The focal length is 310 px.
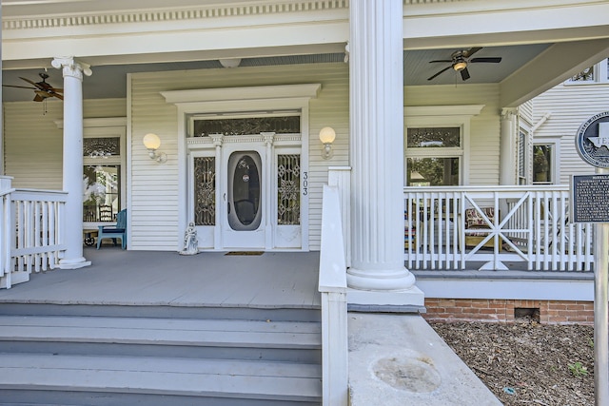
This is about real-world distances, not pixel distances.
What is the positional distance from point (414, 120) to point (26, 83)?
7865 mm

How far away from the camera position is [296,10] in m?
3.99

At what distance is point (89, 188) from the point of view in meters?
6.96

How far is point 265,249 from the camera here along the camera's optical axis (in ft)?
18.5

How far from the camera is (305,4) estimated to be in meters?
3.94

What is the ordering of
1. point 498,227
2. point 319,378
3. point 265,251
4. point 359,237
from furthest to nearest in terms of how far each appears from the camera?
point 265,251 → point 498,227 → point 359,237 → point 319,378

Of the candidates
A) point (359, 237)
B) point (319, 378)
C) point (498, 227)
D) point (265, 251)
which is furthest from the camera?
point (265, 251)

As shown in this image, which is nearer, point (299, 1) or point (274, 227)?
point (299, 1)

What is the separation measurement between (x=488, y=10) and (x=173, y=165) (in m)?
5.40

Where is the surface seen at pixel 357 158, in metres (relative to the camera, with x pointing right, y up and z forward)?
(0.51, 0.43, 3.00)

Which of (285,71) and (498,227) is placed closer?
(498,227)

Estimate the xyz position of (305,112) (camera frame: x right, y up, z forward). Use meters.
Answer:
(0.03, 1.63, 5.64)

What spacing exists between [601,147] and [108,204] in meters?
8.00

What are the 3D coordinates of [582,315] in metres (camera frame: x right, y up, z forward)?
(3.15, -1.27, 3.54)

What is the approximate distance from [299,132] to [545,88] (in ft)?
14.4

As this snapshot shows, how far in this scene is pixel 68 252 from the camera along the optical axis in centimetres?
424

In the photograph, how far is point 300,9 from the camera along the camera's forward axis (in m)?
3.98

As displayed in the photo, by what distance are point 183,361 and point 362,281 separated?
1600mm

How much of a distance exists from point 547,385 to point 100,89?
832 centimetres

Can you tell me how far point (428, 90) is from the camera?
20.5ft

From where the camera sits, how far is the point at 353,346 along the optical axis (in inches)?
86.2

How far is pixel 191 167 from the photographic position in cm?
596
